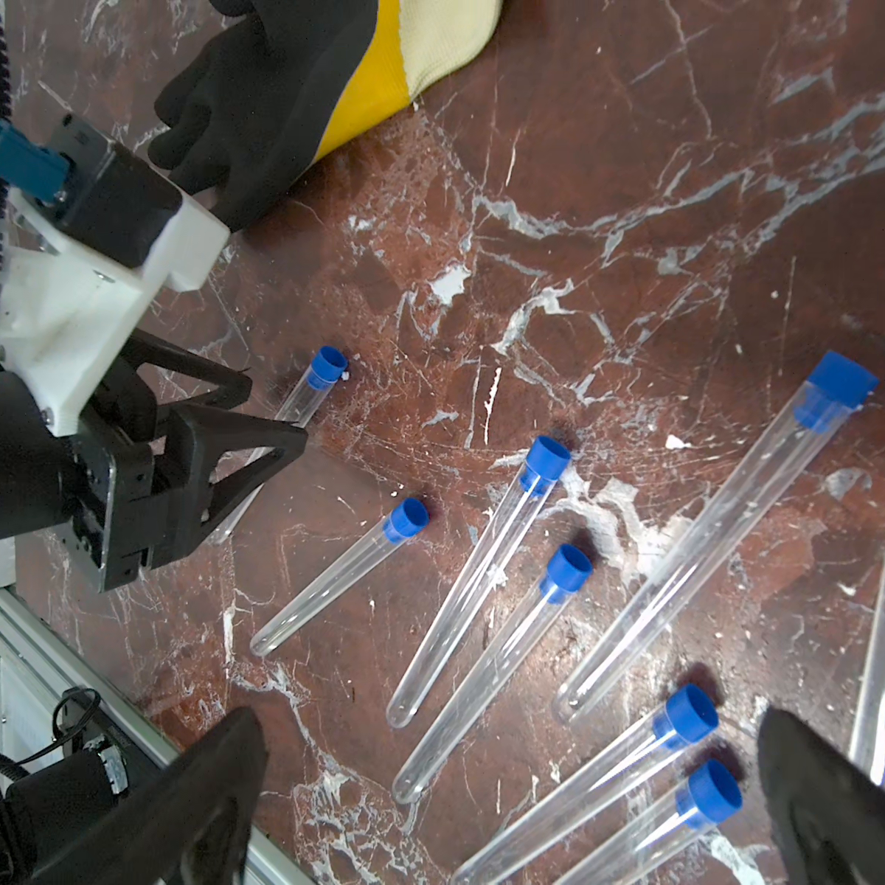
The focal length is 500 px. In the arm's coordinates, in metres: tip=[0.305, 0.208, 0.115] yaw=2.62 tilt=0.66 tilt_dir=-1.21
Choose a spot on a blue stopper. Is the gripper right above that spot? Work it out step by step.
Blue stopper: at (407, 521)
Where the gripper would land: (652, 579)
Error right in the picture ≈ -0.111 m
Error up in the picture ≈ 0.009 m
Picture right, in the arm's axes = (cos(yaw), sin(yaw)) = (cos(2.62), sin(2.62)) = (-0.867, 0.498)
Picture up, in the arm's axes = (-sin(yaw), cos(yaw)) = (-0.498, -0.867)
Move = error right · picture right + error up · picture up = -0.111 · (-0.867, 0.498) + 0.009 · (-0.498, -0.867) = (0.092, -0.063) m
Target = tip + move = (0.305, 0.208) + (0.092, -0.063) = (0.397, 0.145) m
Distance to move = √(0.092² + (-0.063)²) = 0.112 m
Lined up (within 0.02 m)? 0.112 ≥ 0.02, so no
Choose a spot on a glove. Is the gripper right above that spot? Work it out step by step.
Glove: at (313, 68)
Where the gripper would land: (652, 579)
Error right in the picture ≈ -0.150 m
Error up in the picture ≈ 0.199 m
Picture right, in the arm's axes = (cos(yaw), sin(yaw)) = (cos(2.62), sin(2.62)) = (-0.867, 0.498)
Picture up, in the arm's axes = (-sin(yaw), cos(yaw)) = (-0.498, -0.867)
Move = error right · picture right + error up · picture up = -0.150 · (-0.867, 0.498) + 0.199 · (-0.498, -0.867) = (0.031, -0.247) m
Target = tip + move = (0.305, 0.208) + (0.031, -0.247) = (0.336, -0.039) m
Distance to move = √(0.031² + (-0.247)²) = 0.249 m
Lined up (within 0.02 m)? 0.249 ≥ 0.02, so no
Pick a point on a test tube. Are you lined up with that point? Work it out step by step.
Test tube: at (840, 382)
Where the gripper would land: (652, 579)
Error right in the picture ≈ 0.054 m
Error up in the picture ≈ 0.065 m
Picture right, in the arm's axes = (cos(yaw), sin(yaw)) = (cos(2.62), sin(2.62)) = (-0.867, 0.498)
Picture up, in the arm's axes = (-sin(yaw), cos(yaw)) = (-0.498, -0.867)
Move = error right · picture right + error up · picture up = 0.054 · (-0.867, 0.498) + 0.065 · (-0.498, -0.867) = (-0.079, -0.029) m
Target = tip + move = (0.305, 0.208) + (-0.079, -0.029) = (0.226, 0.179) m
Distance to move = √((-0.079)² + (-0.029)²) = 0.084 m
Lined up (within 0.02 m)? 0.084 ≥ 0.02, so no
